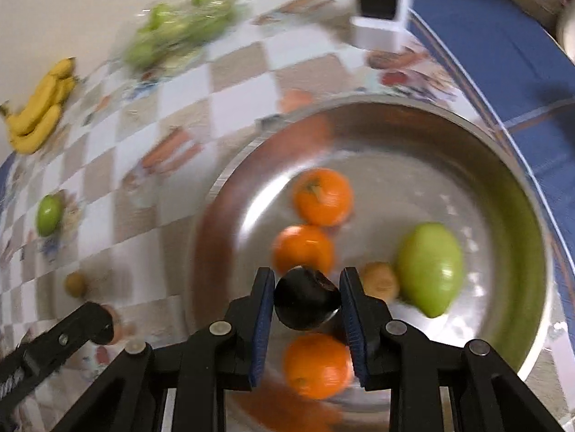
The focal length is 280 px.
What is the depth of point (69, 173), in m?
0.285
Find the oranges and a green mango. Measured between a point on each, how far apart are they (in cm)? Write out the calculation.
Oranges: at (322, 197), depth ≈ 16.4 cm
Green mango: at (431, 267), depth ≈ 13.3 cm
Offset in the image plane ≈ 6.7 cm
Depth offset = 16.4 - 13.3 = 3.1 cm
Total distance = sqrt(offset in the image plane^2 + depth offset^2) = sqrt(6.7^2 + 3.1^2) = 7.4 cm
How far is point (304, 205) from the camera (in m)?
0.170
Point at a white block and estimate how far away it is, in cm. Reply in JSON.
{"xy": [378, 35], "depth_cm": 22.1}
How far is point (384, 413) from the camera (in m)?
0.136
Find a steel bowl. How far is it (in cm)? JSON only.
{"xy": [529, 219], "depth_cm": 13.2}
